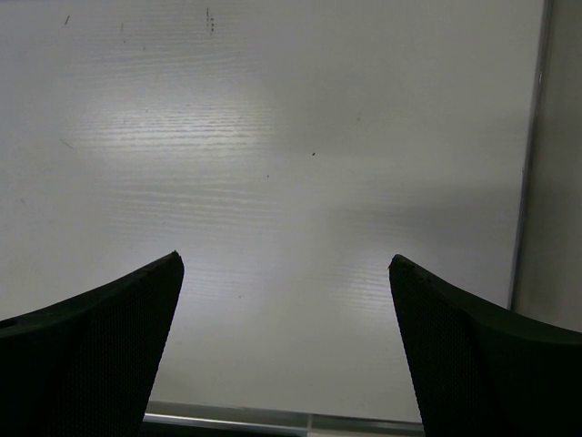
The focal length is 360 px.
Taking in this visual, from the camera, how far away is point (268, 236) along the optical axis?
0.976 ft

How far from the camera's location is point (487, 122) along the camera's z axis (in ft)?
0.85

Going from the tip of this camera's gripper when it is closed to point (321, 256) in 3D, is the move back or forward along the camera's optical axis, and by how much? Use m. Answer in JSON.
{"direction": "forward", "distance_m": 0.146}

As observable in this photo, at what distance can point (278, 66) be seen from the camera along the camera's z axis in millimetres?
269

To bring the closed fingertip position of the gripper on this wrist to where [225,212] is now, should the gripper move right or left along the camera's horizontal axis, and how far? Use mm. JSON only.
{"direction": "left", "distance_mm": 56}

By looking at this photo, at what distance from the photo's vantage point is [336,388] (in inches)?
12.58

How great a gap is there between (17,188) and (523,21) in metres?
0.43

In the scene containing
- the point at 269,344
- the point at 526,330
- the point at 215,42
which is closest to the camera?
the point at 526,330

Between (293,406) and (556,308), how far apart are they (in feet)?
0.76

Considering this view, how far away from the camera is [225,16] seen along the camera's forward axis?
26.7 centimetres

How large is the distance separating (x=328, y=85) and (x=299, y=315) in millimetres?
190

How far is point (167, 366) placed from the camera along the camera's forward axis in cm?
33.8

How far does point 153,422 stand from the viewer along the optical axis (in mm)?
350

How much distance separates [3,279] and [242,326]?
24.0 centimetres

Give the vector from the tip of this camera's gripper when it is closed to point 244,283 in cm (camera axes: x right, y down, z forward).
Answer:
(-4.2, 3.9, 16.0)

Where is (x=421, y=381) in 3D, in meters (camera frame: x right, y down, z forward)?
(0.038, 0.051, 0.110)

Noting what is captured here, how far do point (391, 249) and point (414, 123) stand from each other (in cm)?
9.9

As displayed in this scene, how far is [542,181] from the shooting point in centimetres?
25.9

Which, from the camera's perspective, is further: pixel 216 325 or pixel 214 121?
pixel 216 325

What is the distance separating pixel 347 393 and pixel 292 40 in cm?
29.9

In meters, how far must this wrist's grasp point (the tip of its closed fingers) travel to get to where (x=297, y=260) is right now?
0.15

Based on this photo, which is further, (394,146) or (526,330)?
(394,146)

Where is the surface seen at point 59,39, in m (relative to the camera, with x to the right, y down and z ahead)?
(-0.194, -0.143, 0.286)

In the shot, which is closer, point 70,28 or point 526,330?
point 526,330

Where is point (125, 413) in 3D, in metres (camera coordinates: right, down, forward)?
(-0.050, 0.057, 0.101)

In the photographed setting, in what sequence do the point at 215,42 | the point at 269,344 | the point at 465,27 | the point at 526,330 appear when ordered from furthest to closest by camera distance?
the point at 269,344 > the point at 215,42 > the point at 465,27 > the point at 526,330

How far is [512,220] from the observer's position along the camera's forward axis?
27.0 centimetres
